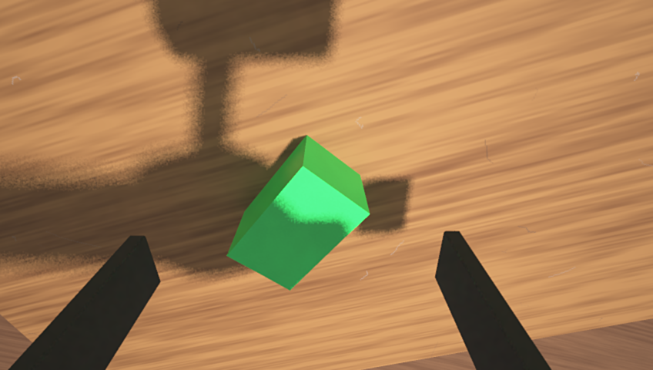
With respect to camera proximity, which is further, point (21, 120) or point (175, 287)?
point (175, 287)

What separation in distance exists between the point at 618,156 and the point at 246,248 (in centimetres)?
16.6

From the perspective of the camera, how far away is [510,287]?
0.578ft

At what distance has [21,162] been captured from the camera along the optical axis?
0.447 feet

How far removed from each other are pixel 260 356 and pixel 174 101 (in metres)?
0.166

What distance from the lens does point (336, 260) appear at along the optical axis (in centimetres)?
16.5

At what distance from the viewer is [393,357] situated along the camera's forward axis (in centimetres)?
20.5

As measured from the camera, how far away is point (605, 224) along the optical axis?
156 mm

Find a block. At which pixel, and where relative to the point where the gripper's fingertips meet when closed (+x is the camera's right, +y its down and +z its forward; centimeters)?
(299, 215), offset (0.1, -1.4, 0.3)

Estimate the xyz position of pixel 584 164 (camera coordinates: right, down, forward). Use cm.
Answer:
(11.6, -0.9, 14.0)

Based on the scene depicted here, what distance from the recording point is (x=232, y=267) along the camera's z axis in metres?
0.166

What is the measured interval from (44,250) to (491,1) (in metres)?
0.231

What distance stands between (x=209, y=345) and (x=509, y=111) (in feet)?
0.695

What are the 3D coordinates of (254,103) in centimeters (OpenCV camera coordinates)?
(-2.9, -3.3, 12.5)

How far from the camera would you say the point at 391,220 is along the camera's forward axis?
0.504ft

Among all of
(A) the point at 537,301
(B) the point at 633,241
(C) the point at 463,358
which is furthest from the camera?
(C) the point at 463,358

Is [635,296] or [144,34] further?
[635,296]

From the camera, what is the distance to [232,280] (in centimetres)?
17.1
